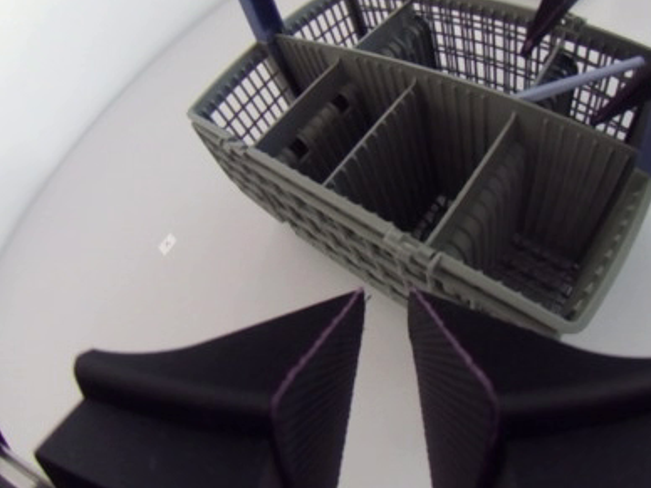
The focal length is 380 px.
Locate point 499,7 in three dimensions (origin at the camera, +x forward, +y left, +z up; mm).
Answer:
(175, -98, 139)

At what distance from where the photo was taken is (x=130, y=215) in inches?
14.78

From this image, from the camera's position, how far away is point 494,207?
0.151 metres

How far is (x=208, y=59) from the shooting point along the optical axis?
47.2 cm

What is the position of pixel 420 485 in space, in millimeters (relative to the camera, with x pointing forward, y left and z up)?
(181, -47, -139)

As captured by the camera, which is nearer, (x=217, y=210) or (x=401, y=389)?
(x=401, y=389)

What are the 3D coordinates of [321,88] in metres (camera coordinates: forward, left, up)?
(0.192, 0.004, 0.083)

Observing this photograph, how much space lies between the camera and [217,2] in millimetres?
577

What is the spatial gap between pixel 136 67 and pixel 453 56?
556 millimetres

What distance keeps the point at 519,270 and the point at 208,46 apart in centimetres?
51.7

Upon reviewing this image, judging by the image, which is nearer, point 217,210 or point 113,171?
point 217,210

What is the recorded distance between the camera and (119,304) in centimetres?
32.4

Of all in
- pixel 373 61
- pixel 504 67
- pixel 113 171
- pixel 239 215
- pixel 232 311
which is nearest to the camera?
pixel 373 61

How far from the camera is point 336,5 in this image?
0.788 feet

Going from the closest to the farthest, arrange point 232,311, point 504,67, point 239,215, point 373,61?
1. point 373,61
2. point 504,67
3. point 232,311
4. point 239,215

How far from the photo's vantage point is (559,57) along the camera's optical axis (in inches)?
6.32

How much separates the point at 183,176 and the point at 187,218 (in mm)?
55

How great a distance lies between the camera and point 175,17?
0.543 m

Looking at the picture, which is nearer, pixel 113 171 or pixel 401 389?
pixel 401 389

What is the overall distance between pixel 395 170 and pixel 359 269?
0.053m

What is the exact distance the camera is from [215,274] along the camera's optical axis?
0.971 ft

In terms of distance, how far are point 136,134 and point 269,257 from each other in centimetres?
30.6

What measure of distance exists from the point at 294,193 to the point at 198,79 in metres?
0.390
